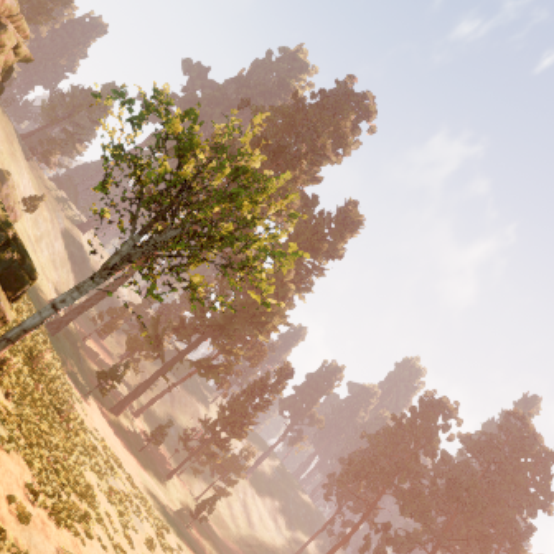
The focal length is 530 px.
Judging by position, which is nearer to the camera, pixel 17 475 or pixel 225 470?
pixel 17 475

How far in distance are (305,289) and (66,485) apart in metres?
39.1

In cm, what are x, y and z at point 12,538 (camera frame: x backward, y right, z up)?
(-1133, -481, -477)

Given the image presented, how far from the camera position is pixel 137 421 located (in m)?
62.9

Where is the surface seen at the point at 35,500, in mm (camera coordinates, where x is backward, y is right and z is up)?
(-14010, -5498, -5091)

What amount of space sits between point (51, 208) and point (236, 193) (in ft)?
235

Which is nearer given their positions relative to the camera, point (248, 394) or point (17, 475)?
point (17, 475)

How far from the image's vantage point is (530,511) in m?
65.5

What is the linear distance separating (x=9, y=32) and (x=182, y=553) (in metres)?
31.4

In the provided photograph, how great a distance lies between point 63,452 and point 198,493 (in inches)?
2232

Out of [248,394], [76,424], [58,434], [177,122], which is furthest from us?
[248,394]

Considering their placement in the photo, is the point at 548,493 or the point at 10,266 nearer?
the point at 10,266

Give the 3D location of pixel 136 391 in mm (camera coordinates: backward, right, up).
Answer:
(-52780, -12527, -10129)

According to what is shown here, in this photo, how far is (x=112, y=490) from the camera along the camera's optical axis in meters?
27.8

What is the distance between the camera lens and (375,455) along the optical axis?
6174cm

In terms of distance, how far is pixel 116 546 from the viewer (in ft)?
71.6

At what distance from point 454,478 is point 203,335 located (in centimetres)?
3390

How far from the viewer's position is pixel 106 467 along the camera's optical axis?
29423 mm

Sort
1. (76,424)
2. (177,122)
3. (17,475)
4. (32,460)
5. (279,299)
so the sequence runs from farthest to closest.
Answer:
(279,299) → (76,424) → (32,460) → (17,475) → (177,122)

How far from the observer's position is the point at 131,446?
167 feet

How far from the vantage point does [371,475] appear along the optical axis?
59.5 meters

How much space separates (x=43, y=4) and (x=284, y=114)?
3746cm

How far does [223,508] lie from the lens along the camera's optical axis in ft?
257
